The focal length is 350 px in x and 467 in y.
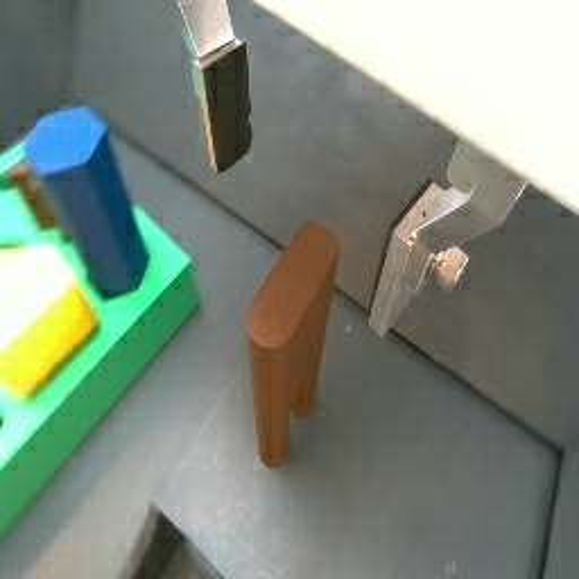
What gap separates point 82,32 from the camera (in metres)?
0.460

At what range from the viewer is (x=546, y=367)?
0.922 ft

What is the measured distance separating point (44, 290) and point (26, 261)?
26 mm

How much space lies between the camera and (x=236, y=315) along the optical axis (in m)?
0.342

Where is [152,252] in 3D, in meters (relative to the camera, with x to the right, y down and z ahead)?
(-0.114, -0.025, 0.309)

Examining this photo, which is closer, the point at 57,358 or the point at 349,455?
the point at 57,358

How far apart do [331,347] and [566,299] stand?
18.8 cm

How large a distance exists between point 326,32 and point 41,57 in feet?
1.702

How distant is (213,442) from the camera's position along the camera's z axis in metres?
0.288

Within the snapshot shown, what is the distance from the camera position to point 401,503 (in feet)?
0.887

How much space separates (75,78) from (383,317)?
52.1cm

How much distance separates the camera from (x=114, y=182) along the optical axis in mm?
241

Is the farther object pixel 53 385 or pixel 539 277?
pixel 539 277

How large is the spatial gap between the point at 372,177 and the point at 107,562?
314 millimetres

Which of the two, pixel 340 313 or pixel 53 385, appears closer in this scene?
pixel 53 385

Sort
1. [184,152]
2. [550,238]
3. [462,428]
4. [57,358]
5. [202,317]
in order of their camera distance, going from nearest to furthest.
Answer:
[57,358], [550,238], [462,428], [202,317], [184,152]

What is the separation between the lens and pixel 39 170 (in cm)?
20.7

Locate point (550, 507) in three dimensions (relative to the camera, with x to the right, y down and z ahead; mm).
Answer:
(208, 127, 272)

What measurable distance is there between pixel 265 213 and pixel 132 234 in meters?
0.144

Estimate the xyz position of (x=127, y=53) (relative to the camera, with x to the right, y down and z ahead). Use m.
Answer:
(-0.191, -0.219, 0.431)

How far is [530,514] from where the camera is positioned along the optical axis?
26.9cm

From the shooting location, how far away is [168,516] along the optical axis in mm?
263

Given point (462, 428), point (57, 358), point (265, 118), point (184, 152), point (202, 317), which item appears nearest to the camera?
point (57, 358)
